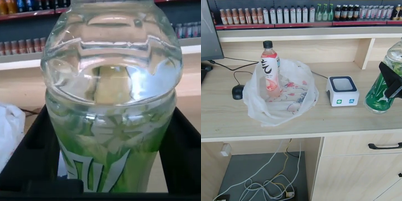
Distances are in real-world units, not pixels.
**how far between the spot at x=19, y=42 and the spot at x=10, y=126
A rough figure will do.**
They're about 64 inches apart.

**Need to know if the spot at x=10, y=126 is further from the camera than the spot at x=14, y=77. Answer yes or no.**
No

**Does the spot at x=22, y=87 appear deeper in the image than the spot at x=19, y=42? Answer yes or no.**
No

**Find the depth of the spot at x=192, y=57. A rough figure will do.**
Roughly 20 inches from the viewpoint.

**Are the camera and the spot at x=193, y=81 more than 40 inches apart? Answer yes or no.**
No

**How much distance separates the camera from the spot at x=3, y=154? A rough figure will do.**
Roughly 12 inches from the viewpoint.

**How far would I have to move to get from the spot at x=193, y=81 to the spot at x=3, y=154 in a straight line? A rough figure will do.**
I'd say 20 inches.

